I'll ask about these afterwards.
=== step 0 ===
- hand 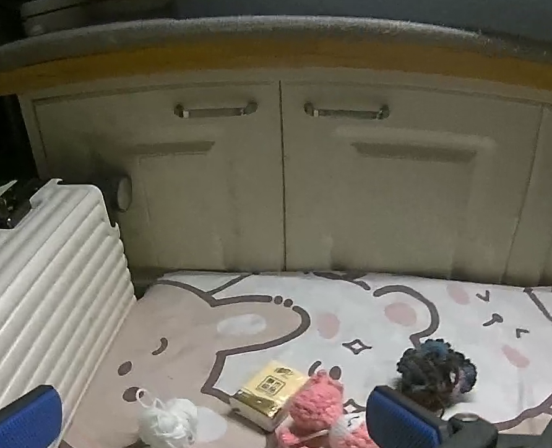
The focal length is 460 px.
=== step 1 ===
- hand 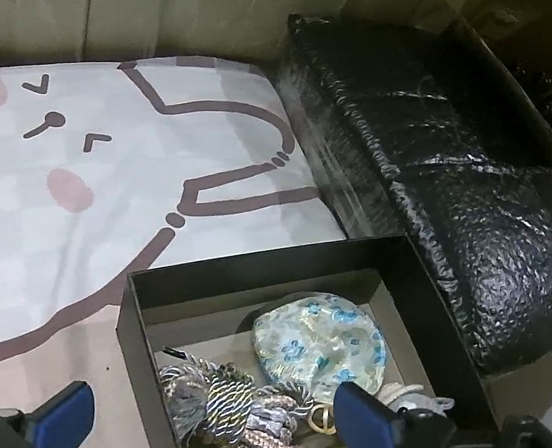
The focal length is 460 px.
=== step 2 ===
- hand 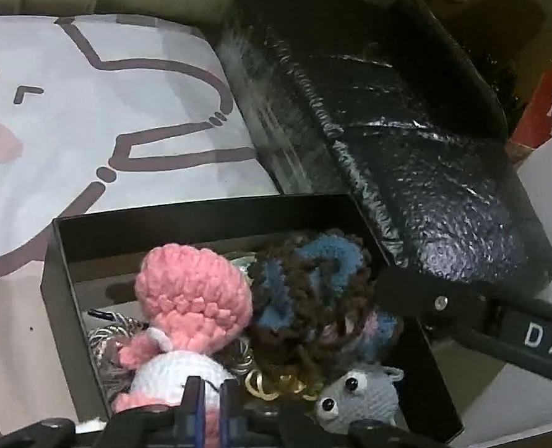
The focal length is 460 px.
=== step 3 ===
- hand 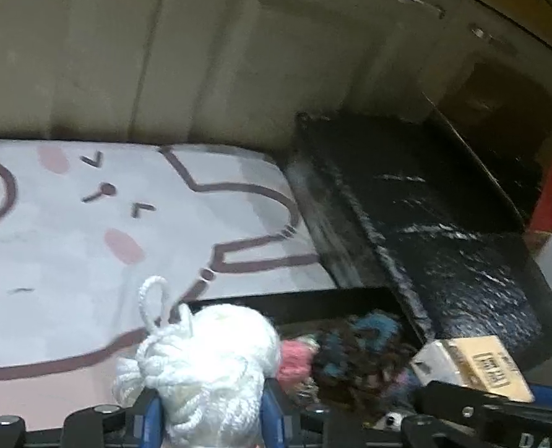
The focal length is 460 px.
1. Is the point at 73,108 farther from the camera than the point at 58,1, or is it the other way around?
point at 73,108
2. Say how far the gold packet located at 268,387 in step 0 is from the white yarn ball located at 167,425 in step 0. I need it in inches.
4.8
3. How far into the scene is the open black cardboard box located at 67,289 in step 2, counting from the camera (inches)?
7.2
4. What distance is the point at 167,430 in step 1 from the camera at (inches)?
7.5
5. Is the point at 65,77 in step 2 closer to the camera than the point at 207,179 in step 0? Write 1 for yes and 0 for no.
1
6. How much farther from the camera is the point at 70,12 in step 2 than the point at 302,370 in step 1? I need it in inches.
4.3
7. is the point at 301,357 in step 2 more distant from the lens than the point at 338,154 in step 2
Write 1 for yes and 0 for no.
0
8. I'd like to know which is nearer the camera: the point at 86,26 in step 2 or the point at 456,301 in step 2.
point at 456,301 in step 2
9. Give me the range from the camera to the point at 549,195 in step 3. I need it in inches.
21.2
